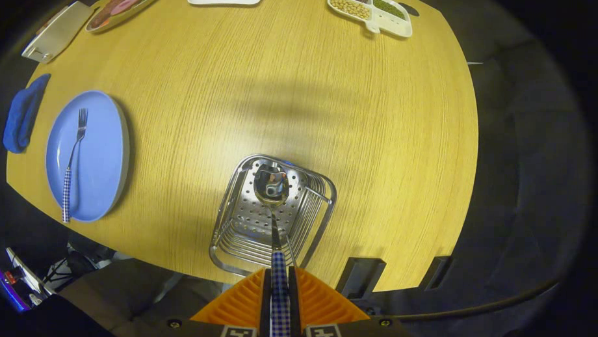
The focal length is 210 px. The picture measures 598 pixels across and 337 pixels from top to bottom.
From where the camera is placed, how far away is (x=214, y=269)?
117 millimetres

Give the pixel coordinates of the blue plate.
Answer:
[103, 153]

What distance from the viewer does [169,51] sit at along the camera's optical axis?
10.3cm

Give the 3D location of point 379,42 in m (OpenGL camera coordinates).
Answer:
(0.062, 0.110, -0.126)

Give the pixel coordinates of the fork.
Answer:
[67,188]

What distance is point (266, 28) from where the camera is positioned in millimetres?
113

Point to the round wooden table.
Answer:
(262, 75)

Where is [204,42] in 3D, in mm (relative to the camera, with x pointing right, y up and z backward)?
(-59, 98, -107)

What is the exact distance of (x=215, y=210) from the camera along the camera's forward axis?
0.379ft

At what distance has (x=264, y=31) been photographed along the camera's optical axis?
0.11 m

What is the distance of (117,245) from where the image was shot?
4.04 inches

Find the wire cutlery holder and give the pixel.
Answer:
[314, 205]

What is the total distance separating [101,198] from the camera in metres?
0.09

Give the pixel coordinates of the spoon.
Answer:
(273,205)

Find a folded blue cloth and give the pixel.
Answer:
(22,114)

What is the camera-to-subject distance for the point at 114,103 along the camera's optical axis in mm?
88
